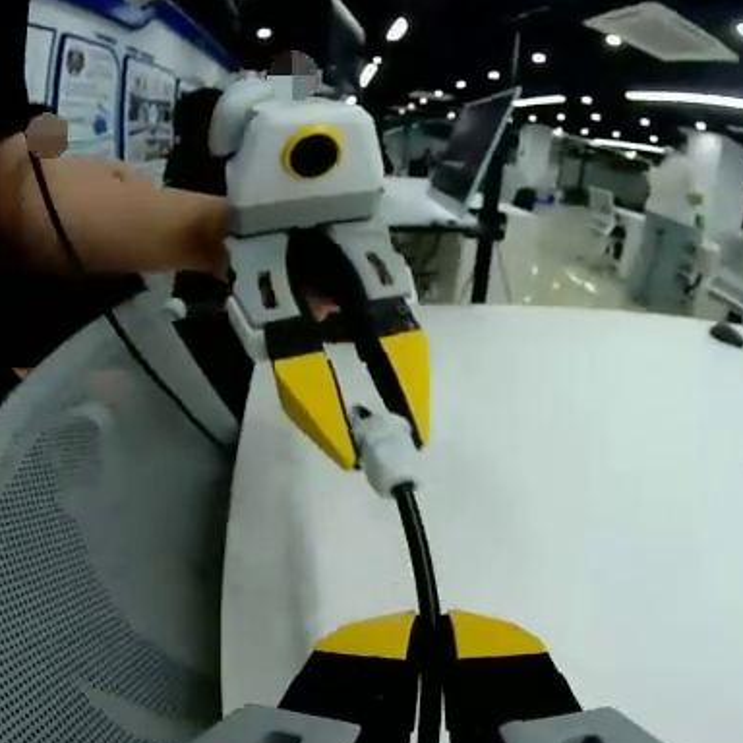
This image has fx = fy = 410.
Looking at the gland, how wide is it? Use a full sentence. To grasp the gland, the gripper must open about 2 cm.
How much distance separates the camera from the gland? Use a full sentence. From where the picture was taken, the gland is about 14 cm away.
